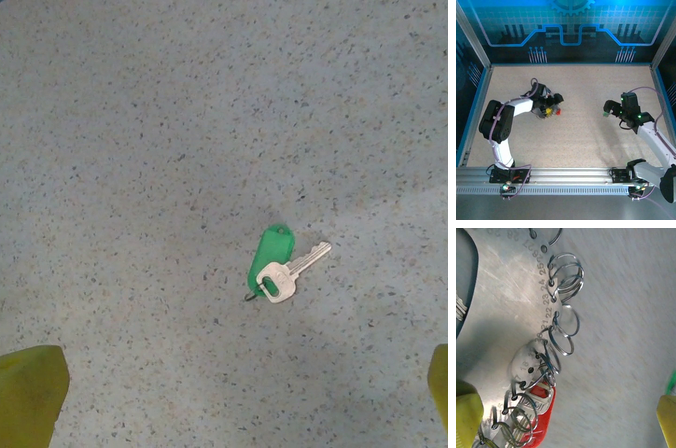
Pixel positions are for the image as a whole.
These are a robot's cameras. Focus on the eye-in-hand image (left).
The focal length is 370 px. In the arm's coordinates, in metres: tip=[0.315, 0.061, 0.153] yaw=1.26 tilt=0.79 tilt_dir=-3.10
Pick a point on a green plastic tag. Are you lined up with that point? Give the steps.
Green plastic tag: at (272, 247)
Going straight down, the gripper lands at: (323, 343)
Error right in the image ≈ -0.029 m
Error up in the image ≈ 0.061 m
Image right, in the arm's axes = (cos(yaw), sin(yaw)) = (cos(1.26), sin(1.26)) = (0.306, 0.952)
Image up, in the arm's axes = (-sin(yaw), cos(yaw)) = (-0.952, 0.306)
Move = error right · image right + error up · image up = -0.029 · (0.306, 0.952) + 0.061 · (-0.952, 0.306) = (-0.067, -0.009) m
New position = tip + move = (0.315, 0.061) + (-0.067, -0.009) = (0.248, 0.052) m
Distance to move = √((-0.067)² + (-0.009)²) = 0.068 m
Lined up (within 0.02 m)? 0.068 ≥ 0.02, so no
